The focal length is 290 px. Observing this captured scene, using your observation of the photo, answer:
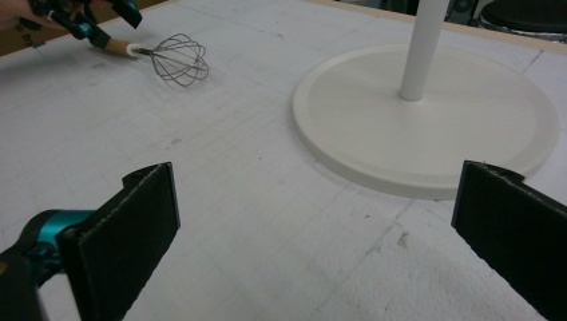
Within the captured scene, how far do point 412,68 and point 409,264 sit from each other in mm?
155

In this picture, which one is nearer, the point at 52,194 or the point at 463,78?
the point at 52,194

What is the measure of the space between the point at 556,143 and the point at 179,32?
18.82 inches

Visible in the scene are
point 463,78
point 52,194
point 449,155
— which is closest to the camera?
point 449,155

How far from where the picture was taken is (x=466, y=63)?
280 millimetres

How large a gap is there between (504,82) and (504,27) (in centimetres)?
85.3

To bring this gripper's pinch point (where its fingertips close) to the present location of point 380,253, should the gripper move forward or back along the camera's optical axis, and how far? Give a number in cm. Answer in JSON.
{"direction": "forward", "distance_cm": 4.9}

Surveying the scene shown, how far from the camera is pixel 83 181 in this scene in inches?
9.31

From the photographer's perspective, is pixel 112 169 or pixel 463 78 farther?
pixel 463 78

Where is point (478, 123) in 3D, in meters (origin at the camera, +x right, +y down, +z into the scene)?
(0.149, -0.029, 0.220)

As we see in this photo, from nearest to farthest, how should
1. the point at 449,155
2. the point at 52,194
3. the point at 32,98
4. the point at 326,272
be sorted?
the point at 326,272 < the point at 449,155 < the point at 52,194 < the point at 32,98

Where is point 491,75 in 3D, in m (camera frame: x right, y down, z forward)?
(0.191, -0.078, 0.263)

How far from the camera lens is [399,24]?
15.16 inches

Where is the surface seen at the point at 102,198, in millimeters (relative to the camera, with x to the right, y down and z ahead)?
(-137, 29, 220)

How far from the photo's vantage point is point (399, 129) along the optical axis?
0.22 metres

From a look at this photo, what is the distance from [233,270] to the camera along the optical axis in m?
0.17

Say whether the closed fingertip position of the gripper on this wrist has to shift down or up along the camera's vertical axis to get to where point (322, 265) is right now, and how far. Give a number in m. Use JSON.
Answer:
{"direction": "down", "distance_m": 0.050}

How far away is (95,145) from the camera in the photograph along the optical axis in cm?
27.0

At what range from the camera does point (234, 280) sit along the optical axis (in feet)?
0.53

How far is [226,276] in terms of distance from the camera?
164 mm

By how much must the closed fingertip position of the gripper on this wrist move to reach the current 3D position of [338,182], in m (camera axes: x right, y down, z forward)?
(0.030, 0.007, 0.090)

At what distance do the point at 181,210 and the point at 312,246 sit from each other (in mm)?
95

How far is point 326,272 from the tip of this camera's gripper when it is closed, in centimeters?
7.1

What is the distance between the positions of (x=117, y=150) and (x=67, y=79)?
0.20 m

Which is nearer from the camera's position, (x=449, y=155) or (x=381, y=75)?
(x=449, y=155)

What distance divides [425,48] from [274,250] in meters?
0.18

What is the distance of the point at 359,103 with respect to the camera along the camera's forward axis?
0.810 ft
